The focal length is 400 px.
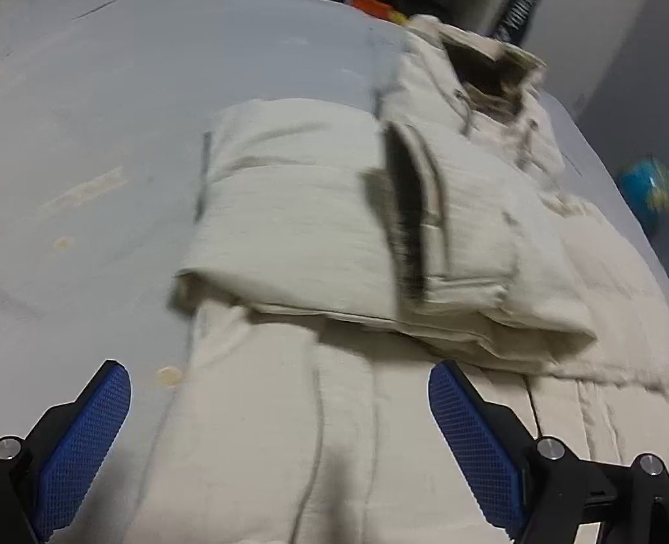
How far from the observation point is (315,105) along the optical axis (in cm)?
37.5

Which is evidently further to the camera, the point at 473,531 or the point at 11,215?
the point at 11,215

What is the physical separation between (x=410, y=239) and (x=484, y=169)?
5.9 centimetres

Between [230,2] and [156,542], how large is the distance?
830mm

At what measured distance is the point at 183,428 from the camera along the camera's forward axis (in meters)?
0.151

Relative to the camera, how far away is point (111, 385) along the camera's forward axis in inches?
3.60

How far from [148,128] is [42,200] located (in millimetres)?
135

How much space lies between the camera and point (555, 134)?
2.467 ft

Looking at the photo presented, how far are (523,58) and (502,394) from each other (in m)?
0.499

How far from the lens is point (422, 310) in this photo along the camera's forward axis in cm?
19.5

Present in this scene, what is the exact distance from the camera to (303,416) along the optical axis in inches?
6.79

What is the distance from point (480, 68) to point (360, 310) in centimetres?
49.1

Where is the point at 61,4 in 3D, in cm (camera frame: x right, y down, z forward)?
(-47.9, -49.3, 48.9)

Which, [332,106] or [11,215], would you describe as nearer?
[11,215]

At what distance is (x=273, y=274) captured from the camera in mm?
199

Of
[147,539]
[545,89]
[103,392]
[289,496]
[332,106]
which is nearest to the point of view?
[103,392]

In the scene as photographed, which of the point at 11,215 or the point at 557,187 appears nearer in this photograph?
the point at 11,215

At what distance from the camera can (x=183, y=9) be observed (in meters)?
0.568

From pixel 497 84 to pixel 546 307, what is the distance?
0.470m

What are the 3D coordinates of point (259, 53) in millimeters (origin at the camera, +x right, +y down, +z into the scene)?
(-99, -313, 514)

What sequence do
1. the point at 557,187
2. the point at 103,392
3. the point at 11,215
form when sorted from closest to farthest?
the point at 103,392, the point at 11,215, the point at 557,187

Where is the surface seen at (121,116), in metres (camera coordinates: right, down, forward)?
(-0.199, -0.148, 0.327)

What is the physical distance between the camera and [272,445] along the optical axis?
0.158 meters
